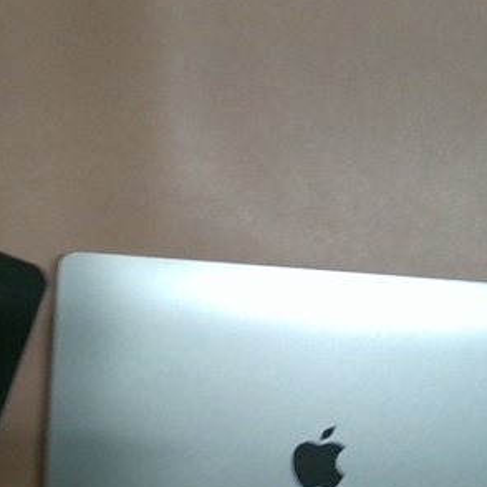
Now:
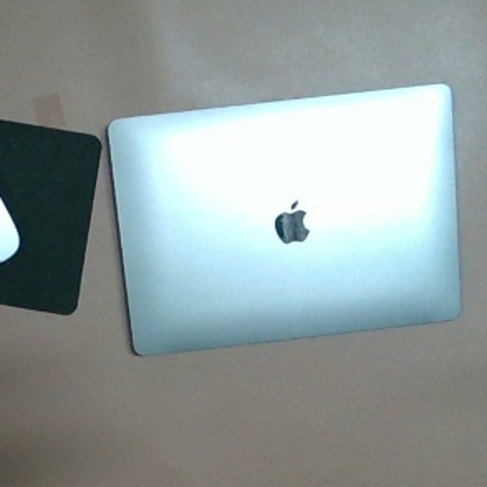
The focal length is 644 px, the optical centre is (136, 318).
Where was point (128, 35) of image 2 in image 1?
[119, 126]
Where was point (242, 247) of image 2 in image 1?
[235, 481]
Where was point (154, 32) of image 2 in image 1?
[160, 129]
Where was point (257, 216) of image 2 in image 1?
[268, 437]
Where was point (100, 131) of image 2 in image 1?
[48, 263]
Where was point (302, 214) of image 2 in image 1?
[337, 449]
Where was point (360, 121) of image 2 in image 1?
[449, 323]
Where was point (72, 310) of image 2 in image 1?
out of view
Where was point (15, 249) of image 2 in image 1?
out of view
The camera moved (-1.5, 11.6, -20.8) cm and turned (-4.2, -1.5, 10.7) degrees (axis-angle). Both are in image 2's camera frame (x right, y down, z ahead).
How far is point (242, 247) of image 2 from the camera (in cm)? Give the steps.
Same point in image 1: (235, 481)
Lens distortion: small
With the camera's turn undone = (235, 481) rotated by (4.2, 1.5, -10.7) degrees = (275, 410)
Disparity in y = 410 - 247 = 163 px
Pixels from centre = 410 - 318 = 92 px
Depth = (focal length · move down - pixels from centre · move ahead) / disparity = (644 · 11.6 - 92 · (-20.8)) / 163 = (7470.4 - (-1913.6)) / 163 = 9384 / 163 = 57.6 cm
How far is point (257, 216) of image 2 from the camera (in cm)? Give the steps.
Same point in image 1: (268, 437)
Lens distortion: small
With the camera's turn undone = (268, 437) rotated by (4.2, 1.5, -10.7) degrees = (300, 362)
Disparity in y = 362 - 216 = 146 px
Pixels from centre = 362 - 318 = 44 px
Depth = (focal length · move down - pixels from centre · move ahead) / disparity = (644 · 11.6 - 44 · (-20.8)) / 146 = (7470.4 - (-915.2)) / 146 = 8385.6 / 146 = 57.4 cm
